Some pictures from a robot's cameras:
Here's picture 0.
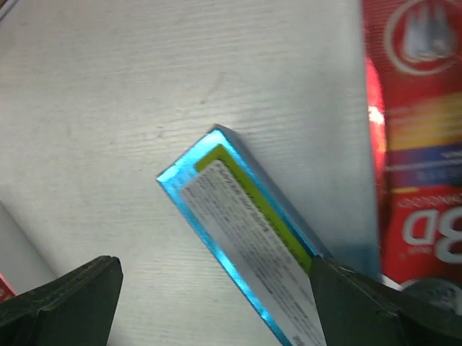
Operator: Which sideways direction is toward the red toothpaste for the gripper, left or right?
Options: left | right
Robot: right
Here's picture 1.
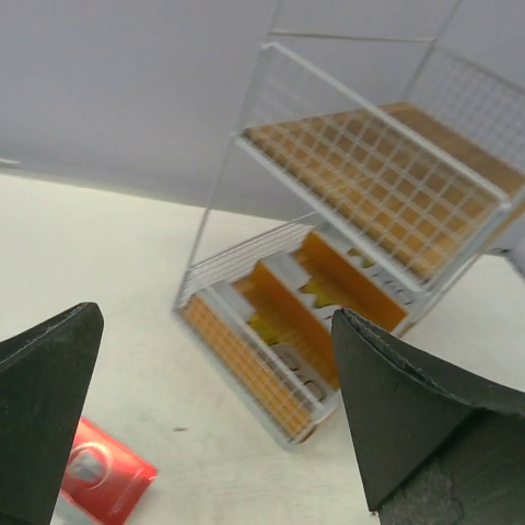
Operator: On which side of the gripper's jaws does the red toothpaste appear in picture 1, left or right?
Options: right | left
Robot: left
